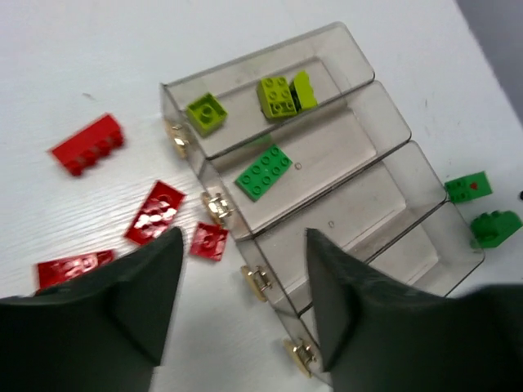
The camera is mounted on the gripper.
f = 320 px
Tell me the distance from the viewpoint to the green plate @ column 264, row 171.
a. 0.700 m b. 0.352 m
b
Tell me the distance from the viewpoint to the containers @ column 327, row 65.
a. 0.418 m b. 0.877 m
a
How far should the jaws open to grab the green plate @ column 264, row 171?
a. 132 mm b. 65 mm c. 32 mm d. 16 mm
c
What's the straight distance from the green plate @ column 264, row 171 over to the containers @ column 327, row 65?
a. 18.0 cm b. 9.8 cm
a
